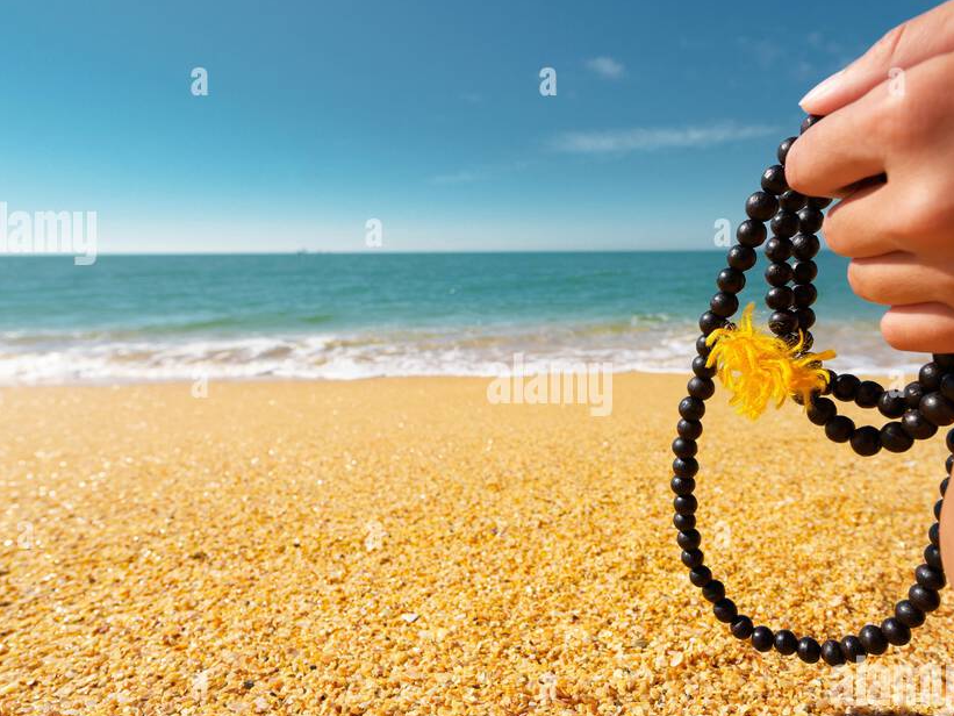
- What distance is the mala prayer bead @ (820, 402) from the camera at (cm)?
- ~25 cm
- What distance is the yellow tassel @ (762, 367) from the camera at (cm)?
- ~25 cm
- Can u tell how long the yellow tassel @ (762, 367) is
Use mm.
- ~38 mm
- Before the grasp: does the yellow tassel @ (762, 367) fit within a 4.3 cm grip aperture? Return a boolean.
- True
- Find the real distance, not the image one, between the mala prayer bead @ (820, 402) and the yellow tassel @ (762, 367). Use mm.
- ~23 mm
